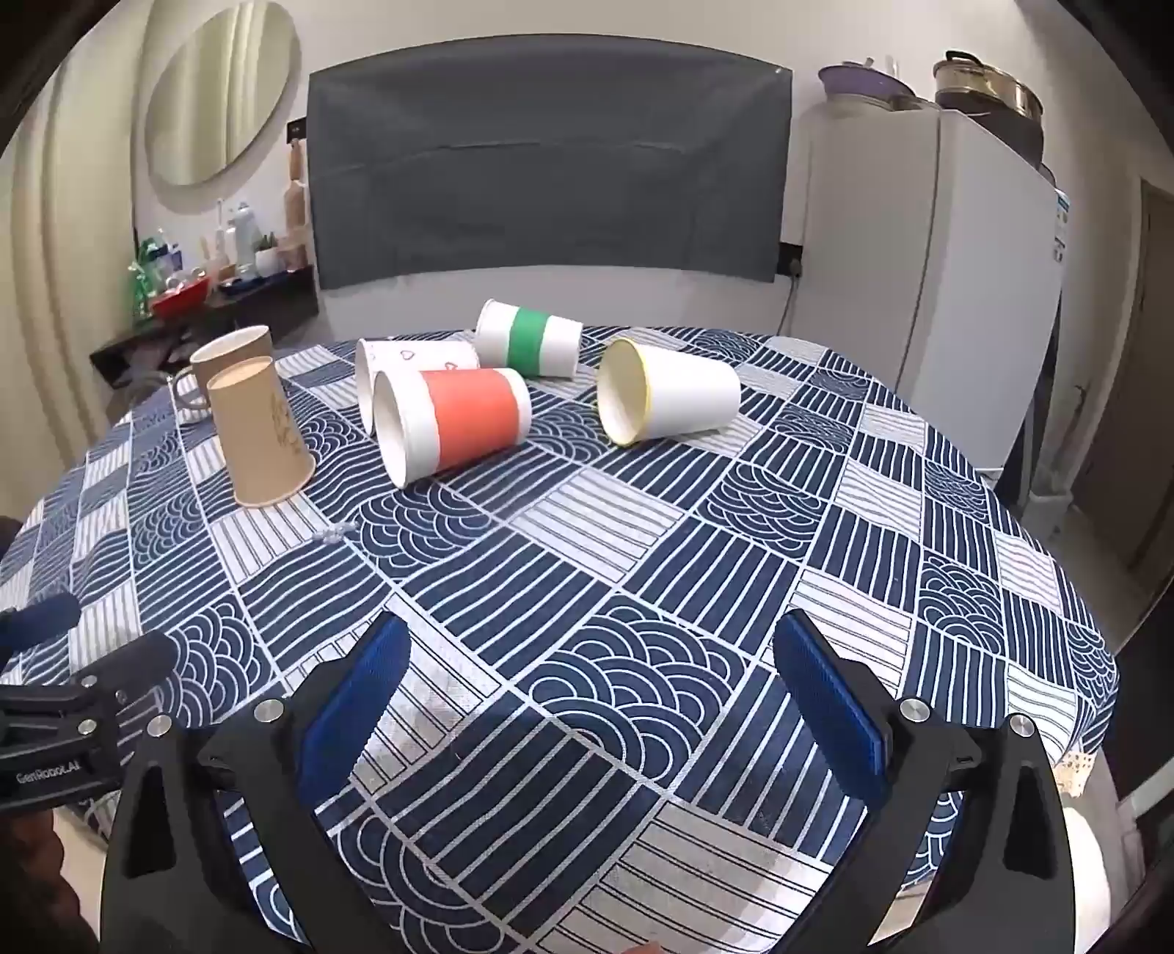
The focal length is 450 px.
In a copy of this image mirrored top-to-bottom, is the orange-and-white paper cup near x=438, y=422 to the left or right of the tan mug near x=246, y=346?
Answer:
Right
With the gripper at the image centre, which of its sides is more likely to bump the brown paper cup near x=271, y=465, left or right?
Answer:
Left
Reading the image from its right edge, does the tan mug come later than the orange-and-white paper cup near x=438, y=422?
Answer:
Yes
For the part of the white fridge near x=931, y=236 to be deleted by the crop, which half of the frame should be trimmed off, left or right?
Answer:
Right
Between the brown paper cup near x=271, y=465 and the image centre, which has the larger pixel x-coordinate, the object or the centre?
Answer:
The centre
